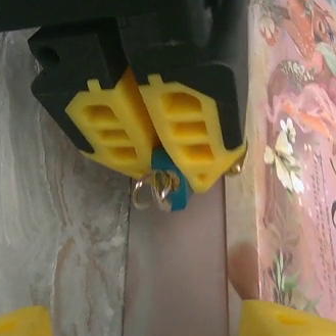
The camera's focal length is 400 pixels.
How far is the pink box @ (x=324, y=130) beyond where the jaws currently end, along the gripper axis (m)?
0.127m
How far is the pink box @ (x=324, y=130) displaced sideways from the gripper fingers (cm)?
9.5cm to the right
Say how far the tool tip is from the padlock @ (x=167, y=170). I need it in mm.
58mm
